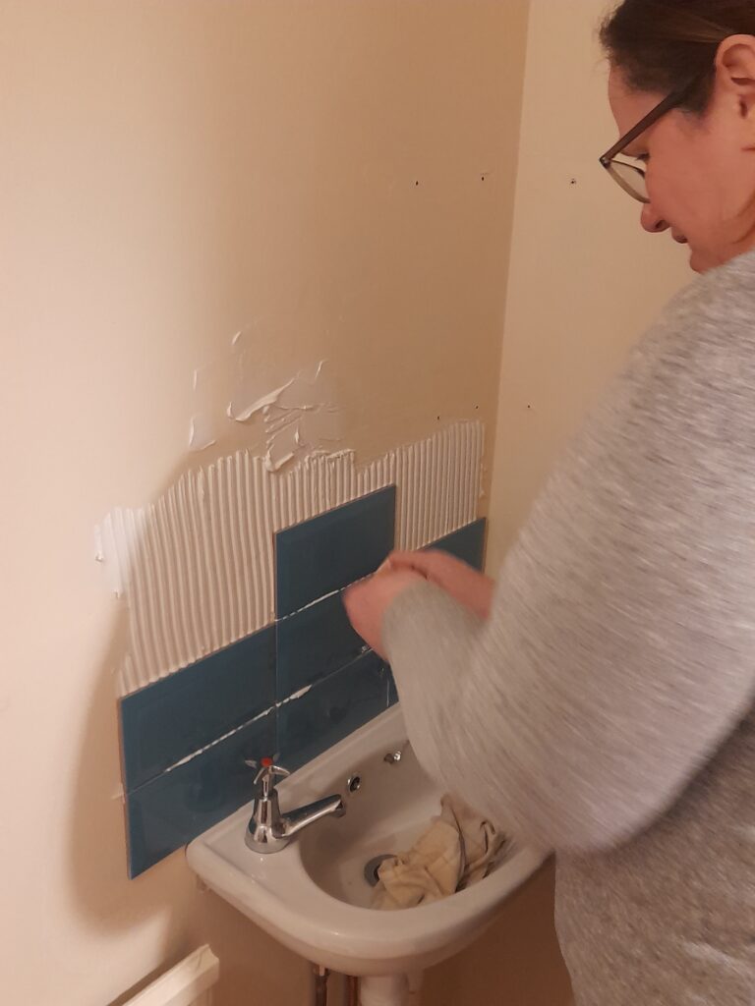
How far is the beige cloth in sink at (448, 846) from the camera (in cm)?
109.7
